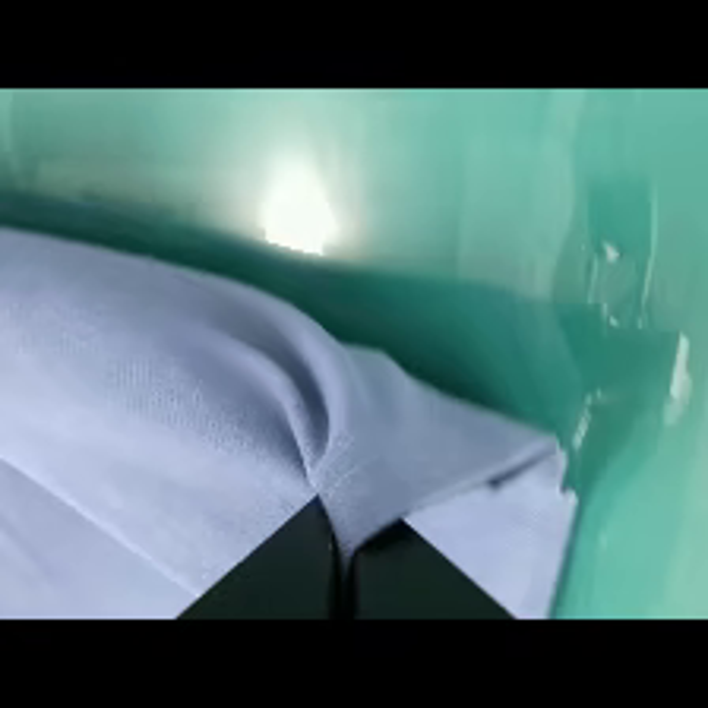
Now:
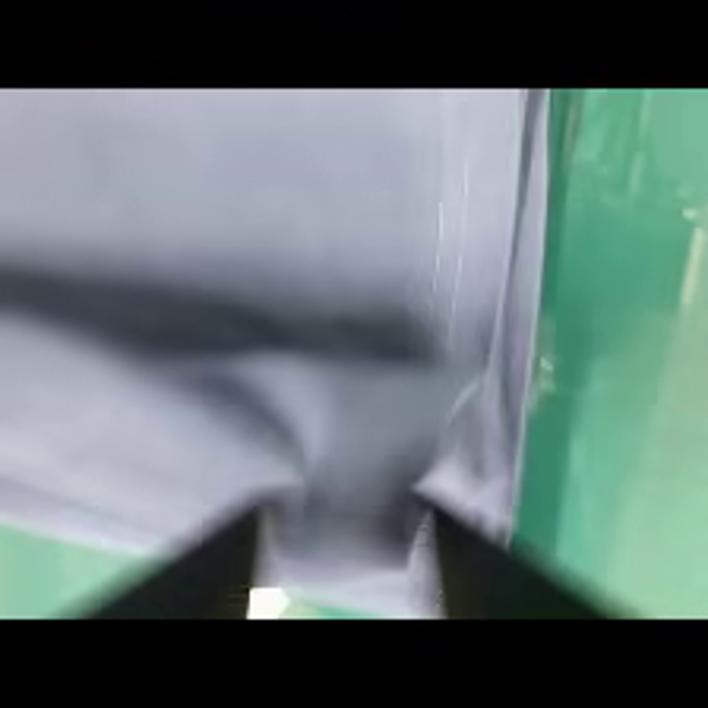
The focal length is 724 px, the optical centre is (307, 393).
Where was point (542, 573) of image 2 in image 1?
on the gripper
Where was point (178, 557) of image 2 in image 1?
on the gripper
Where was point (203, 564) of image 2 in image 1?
on the gripper
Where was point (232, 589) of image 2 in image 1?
on the gripper
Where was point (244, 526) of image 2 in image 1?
on the gripper
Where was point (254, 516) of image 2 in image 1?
on the gripper
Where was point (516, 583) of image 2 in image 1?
on the gripper
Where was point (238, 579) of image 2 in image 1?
on the gripper
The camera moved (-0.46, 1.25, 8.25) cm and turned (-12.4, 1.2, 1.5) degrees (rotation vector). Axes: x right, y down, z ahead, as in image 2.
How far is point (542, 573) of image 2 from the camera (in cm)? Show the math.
Same point in image 1: it moves with the camera, so can't triangulate
Depth ≈ 11.6 cm
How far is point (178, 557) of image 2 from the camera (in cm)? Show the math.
Same point in image 1: it moves with the camera, so can't triangulate
Depth ≈ 12.4 cm
